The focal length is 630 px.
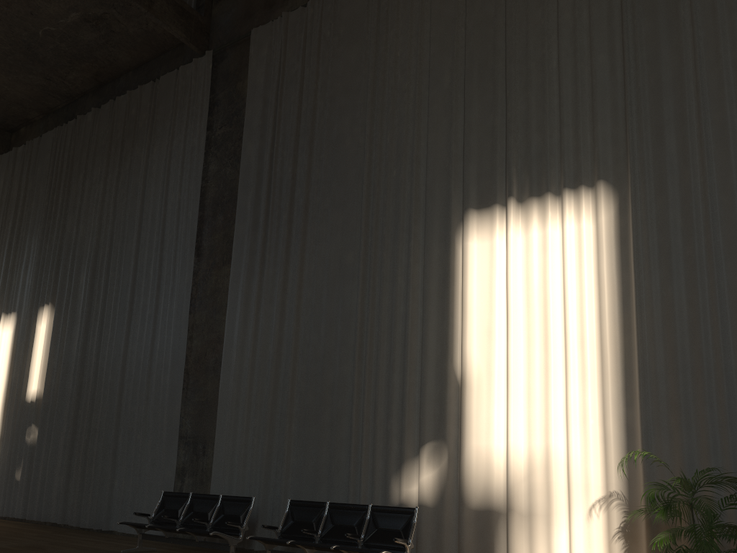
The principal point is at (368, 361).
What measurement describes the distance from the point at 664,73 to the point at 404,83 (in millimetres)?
3457

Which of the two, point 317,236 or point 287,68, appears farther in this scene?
point 287,68

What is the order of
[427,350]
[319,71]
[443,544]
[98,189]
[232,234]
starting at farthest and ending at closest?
[98,189]
[232,234]
[319,71]
[427,350]
[443,544]

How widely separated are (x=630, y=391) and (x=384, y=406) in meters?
2.97

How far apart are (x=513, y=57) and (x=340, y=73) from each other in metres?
2.89

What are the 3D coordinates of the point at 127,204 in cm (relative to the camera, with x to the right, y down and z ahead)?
(-466, -303, 1221)

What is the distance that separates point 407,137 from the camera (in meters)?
8.64

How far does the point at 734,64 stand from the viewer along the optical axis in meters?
6.43

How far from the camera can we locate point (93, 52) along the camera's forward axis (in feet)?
42.0

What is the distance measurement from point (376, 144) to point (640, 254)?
13.3 feet

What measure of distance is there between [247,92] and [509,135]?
520 cm

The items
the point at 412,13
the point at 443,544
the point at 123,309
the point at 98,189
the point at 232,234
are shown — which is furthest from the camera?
the point at 98,189

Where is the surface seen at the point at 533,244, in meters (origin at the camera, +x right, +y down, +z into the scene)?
(1.91, -1.36, 7.31)

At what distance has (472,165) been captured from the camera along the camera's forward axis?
7.94 meters

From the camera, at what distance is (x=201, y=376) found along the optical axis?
1038 centimetres

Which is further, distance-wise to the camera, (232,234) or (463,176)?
(232,234)

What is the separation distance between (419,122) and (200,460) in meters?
6.05

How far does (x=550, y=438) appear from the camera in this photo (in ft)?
22.2

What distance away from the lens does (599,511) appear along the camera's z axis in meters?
6.43

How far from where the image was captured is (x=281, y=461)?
8.90 meters

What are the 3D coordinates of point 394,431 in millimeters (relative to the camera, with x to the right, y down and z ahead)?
(329, 871, 7918)

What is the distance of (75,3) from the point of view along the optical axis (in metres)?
11.5

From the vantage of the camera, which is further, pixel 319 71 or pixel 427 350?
pixel 319 71
